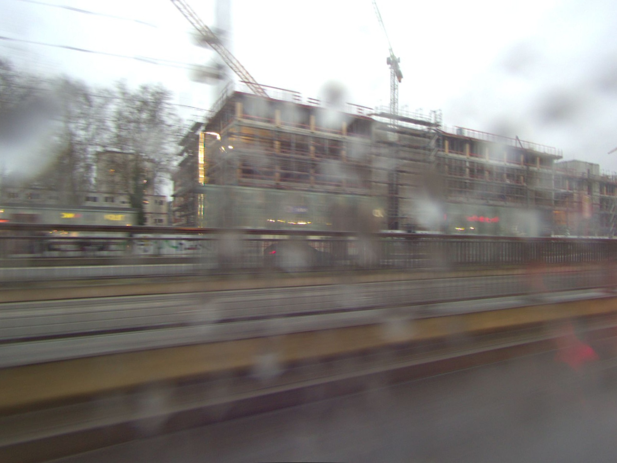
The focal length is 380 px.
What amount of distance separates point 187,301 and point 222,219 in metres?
2.92

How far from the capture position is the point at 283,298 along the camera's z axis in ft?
33.4

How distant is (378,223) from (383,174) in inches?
1836

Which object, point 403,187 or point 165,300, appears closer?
point 165,300

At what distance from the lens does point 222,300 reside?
30.9 ft

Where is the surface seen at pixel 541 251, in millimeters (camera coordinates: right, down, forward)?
(3937, 326, 6473)

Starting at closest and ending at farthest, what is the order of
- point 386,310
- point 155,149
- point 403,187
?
point 386,310 → point 155,149 → point 403,187

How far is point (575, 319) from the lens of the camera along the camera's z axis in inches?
255

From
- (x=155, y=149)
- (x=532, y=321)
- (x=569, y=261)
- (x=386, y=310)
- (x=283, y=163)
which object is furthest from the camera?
(x=283, y=163)

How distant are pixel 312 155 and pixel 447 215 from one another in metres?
38.5

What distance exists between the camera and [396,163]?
61955 millimetres

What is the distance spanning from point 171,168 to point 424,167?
140ft

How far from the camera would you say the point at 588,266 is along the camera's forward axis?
7.15 meters

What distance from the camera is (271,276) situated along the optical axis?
33.2ft

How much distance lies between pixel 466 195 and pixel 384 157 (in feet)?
66.1

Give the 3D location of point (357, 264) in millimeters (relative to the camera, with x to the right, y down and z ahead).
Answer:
(1671, 1080, 12949)

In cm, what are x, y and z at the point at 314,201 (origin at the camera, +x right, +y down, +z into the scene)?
(19, -102, 1375)

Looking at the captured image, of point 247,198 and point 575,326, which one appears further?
point 247,198

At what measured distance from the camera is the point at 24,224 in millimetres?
20042

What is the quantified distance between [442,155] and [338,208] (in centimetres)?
5870

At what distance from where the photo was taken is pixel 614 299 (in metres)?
7.23

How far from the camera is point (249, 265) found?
12556 mm

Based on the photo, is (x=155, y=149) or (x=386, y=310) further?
(x=155, y=149)
